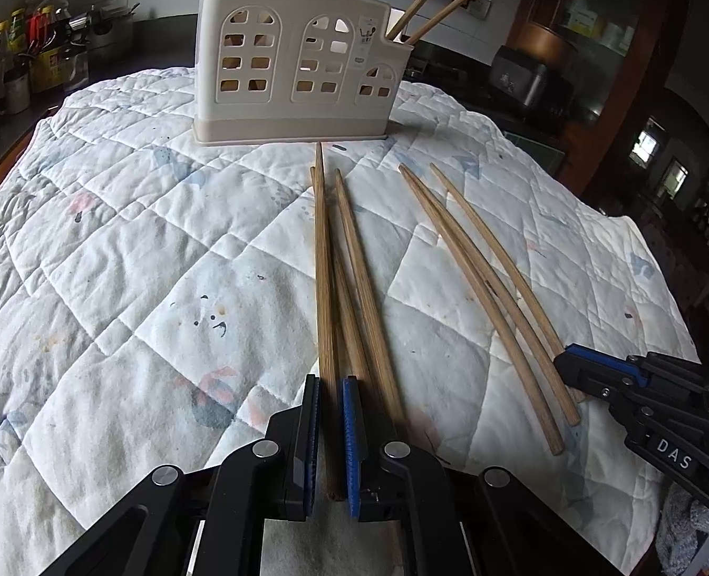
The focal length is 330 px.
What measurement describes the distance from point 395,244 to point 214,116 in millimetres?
175

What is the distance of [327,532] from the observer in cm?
8.8

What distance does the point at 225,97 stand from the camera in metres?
0.208

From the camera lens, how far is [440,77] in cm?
84.2

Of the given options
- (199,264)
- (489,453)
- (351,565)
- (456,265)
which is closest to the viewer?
(351,565)

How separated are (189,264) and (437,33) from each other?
138.3cm

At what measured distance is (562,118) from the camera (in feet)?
3.021

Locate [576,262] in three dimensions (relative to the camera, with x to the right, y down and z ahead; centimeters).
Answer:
(21.6, -2.7, 26.2)

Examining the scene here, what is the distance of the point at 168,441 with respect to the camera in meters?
0.094

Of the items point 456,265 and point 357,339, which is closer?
point 357,339

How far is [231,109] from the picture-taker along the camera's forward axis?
8.57 inches

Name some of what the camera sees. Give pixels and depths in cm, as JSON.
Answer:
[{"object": "white quilted cloth", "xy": [117, 290], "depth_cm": 12.8}, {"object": "cream utensil holder", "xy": [299, 64], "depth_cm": 21.0}]

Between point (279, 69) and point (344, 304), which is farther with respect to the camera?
point (279, 69)

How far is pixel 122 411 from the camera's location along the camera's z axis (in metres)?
0.094

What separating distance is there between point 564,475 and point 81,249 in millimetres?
289

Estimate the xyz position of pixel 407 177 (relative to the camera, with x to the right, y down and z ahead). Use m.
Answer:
(0.044, -0.091, 0.258)

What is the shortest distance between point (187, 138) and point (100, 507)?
276 millimetres

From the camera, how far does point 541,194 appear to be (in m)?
0.352
